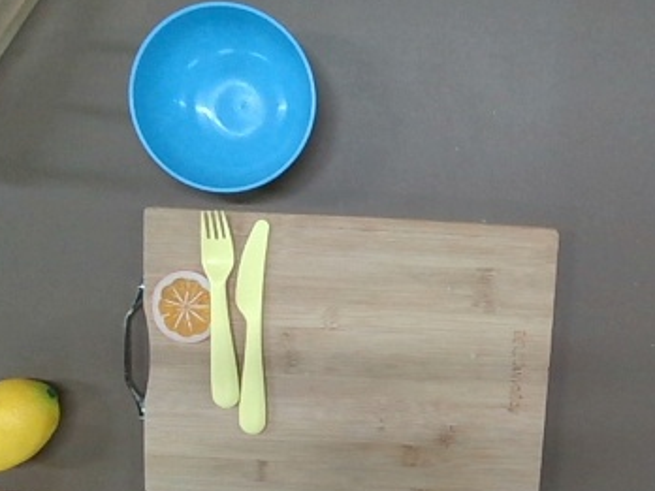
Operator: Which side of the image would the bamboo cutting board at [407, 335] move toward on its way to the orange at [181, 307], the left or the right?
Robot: Left.
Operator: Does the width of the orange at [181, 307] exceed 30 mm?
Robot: Yes.
